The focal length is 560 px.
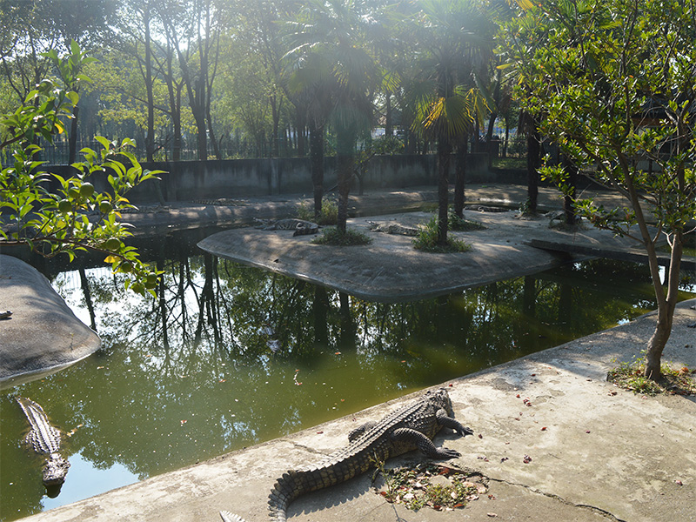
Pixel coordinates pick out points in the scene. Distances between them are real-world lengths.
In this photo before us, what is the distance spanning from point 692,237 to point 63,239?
23.6 metres

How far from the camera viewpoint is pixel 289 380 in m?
9.73

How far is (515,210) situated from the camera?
26922 mm

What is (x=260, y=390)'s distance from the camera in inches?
370

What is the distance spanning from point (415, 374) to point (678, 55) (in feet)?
20.3

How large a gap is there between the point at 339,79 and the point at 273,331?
8.13 m

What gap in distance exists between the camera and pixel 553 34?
725 cm

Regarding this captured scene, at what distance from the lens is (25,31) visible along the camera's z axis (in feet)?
89.2

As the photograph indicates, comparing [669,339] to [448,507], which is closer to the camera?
[448,507]

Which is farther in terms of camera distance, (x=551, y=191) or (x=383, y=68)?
(x=551, y=191)

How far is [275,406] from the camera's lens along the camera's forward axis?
8.77 meters

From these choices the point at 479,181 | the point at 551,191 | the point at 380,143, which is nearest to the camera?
the point at 380,143

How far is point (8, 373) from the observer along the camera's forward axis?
9.59 metres

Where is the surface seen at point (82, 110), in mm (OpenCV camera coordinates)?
(-31176, -17705, 65500)

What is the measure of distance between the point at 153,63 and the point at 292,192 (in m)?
23.6

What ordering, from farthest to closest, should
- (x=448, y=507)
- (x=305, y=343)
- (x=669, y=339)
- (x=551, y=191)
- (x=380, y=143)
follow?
(x=551, y=191)
(x=380, y=143)
(x=305, y=343)
(x=669, y=339)
(x=448, y=507)

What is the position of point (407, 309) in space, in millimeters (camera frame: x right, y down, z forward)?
(1442, 1168, 13508)

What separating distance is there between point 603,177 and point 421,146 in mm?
36609

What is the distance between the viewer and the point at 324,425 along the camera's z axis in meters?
7.50

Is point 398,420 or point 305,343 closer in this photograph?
point 398,420

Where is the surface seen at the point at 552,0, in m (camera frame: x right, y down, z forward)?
(2.77, -3.54, 7.58)

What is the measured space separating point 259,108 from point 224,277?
32.6m

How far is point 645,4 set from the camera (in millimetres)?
6586
